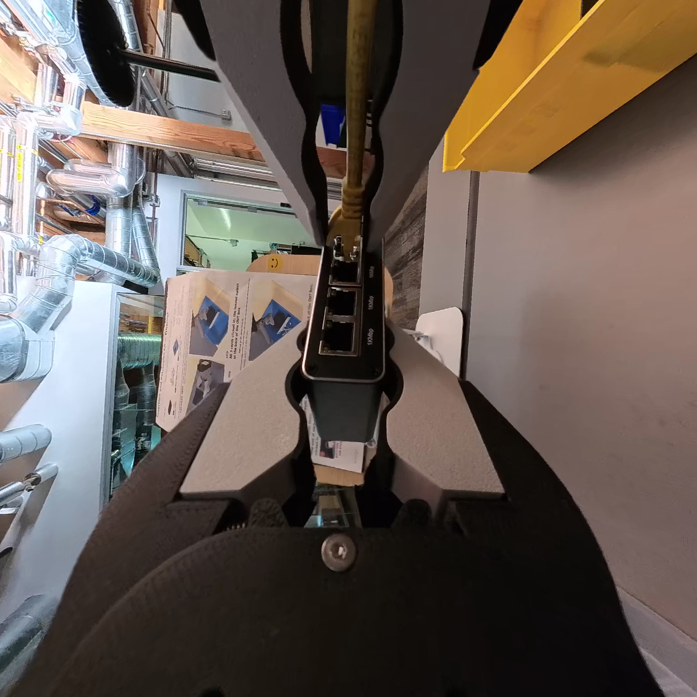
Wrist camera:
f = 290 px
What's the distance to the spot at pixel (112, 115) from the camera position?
~2373 millimetres

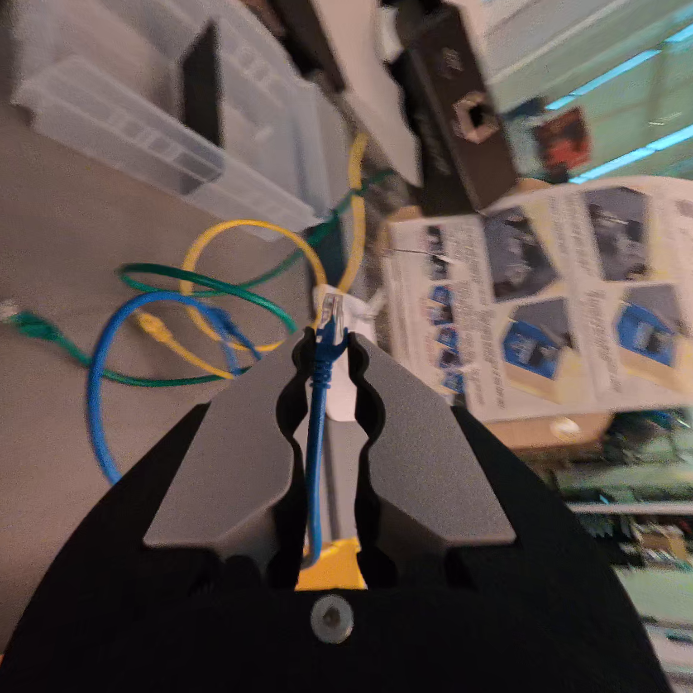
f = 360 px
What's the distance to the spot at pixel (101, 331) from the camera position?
~310 millimetres

